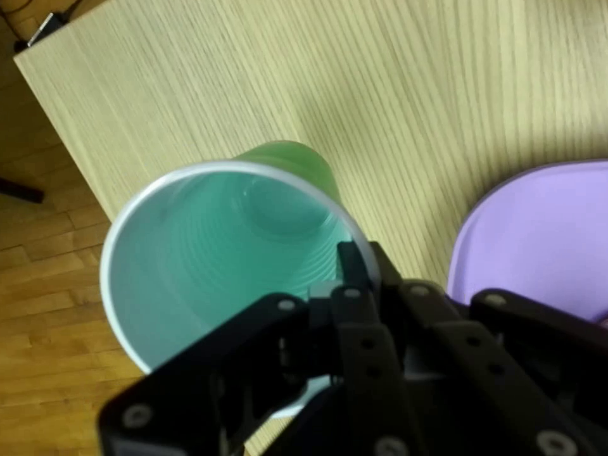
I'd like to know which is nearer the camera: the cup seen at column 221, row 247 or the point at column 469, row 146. The cup seen at column 221, row 247
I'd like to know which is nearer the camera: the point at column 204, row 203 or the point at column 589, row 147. The point at column 204, row 203
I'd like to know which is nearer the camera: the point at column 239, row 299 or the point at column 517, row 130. The point at column 239, row 299
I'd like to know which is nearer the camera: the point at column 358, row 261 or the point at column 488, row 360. The point at column 488, row 360
